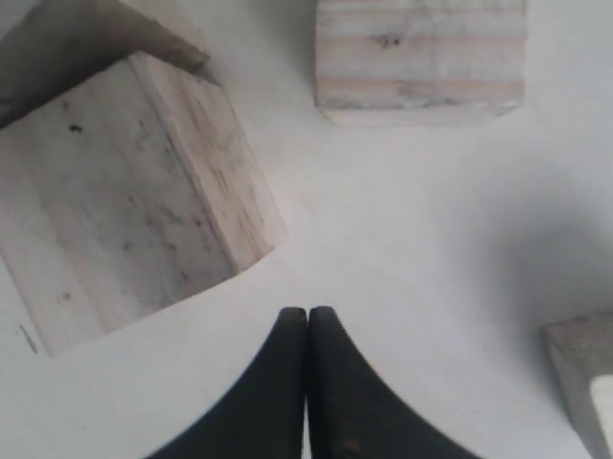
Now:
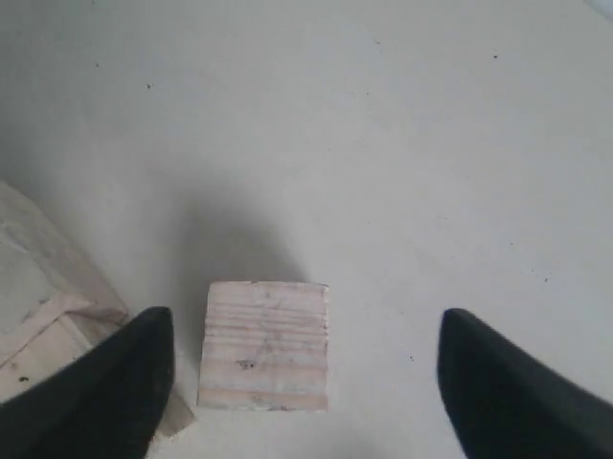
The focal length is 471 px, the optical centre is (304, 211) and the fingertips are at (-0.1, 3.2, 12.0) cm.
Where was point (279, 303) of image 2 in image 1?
out of view
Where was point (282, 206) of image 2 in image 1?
out of view
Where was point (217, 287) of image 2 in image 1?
out of view
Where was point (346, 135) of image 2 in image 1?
out of view
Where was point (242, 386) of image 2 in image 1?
[382, 74]
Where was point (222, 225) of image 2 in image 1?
out of view
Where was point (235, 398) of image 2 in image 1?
[371, 91]
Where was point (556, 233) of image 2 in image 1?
out of view
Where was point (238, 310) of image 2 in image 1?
out of view
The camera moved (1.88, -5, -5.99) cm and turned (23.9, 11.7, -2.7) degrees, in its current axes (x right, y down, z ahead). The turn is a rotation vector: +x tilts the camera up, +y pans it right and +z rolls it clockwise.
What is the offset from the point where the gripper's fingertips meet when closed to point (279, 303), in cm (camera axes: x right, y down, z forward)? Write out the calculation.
Same point in image 1: out of view, so can't triangulate
Estimated depth ≈ 19.3 cm
Right of the camera = (x - centre x) × depth / focal length = (279 - 304) × 19.3 / 471 = -1.0 cm
Down from the camera = (y - centre y) × depth / focal length = (303 - 211) × 19.3 / 471 = 3.8 cm
From the fingertips = (right, down, depth) - fingertips = (-1.0, 3.8, 19.3) - (-0.1, 3.2, 12.0) = (-0.9, 0.6, 7.3) cm
Between the fingers? no
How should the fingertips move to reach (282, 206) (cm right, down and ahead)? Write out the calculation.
Same point in image 1: out of view, so can't triangulate
Estimated depth ≈ 25.9 cm
Right of the camera = (x - centre x) × depth / focal length = (282 - 304) × 25.9 / 471 = -1.2 cm
Down from the camera = (y - centre y) × depth / focal length = (206 - 211) × 25.9 / 471 = -0.3 cm
From the fingertips = (right, down, depth) - fingertips = (-1.2, -0.3, 25.9) - (-0.1, 3.2, 12.0) = (-1.1, -3.5, 13.9) cm
Between the fingers? no
